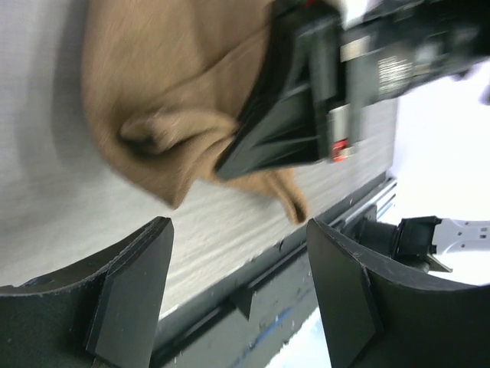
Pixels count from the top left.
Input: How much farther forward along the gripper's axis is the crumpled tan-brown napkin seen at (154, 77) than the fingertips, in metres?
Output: 0.079m.
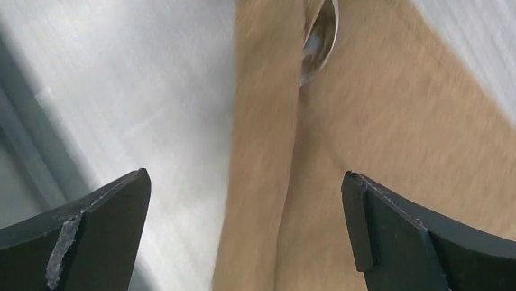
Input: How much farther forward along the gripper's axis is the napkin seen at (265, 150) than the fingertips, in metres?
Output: 0.064m.
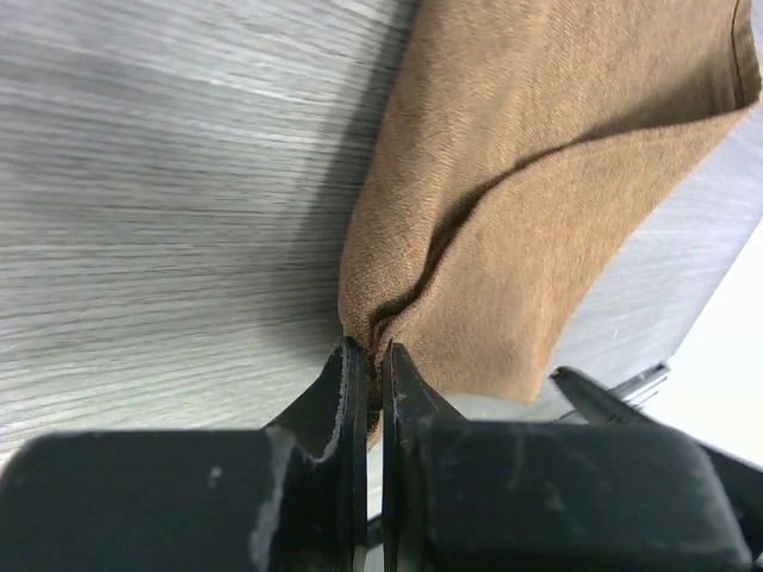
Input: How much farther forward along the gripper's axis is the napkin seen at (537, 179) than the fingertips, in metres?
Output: 0.088m.
